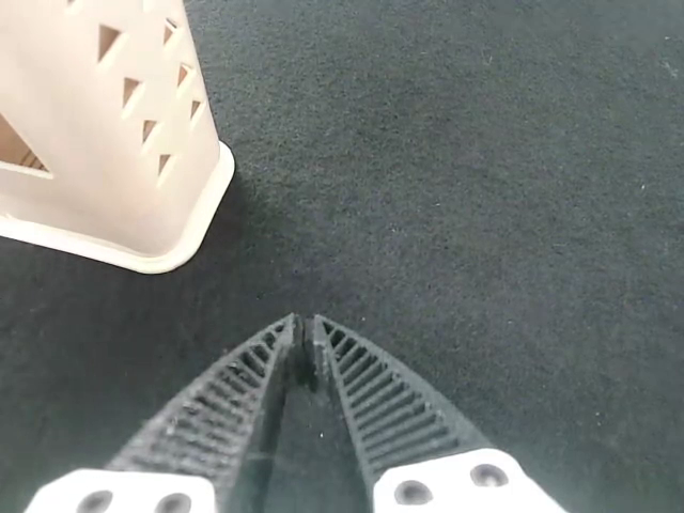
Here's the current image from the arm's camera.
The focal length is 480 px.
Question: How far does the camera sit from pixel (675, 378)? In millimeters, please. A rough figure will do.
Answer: 197 millimeters.

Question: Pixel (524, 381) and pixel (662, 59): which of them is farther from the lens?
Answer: Pixel (662, 59).

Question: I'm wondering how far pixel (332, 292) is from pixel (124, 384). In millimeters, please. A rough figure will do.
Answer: 92 millimeters.

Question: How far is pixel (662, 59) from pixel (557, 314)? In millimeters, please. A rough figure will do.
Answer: 175 millimeters.

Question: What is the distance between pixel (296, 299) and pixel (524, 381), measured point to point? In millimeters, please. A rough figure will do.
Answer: 99 millimeters.

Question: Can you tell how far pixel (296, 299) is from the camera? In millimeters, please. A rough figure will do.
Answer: 212 millimeters.

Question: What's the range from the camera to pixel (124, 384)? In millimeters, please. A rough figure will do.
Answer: 196 millimeters.

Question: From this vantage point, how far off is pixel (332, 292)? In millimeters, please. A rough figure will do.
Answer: 213 millimeters.

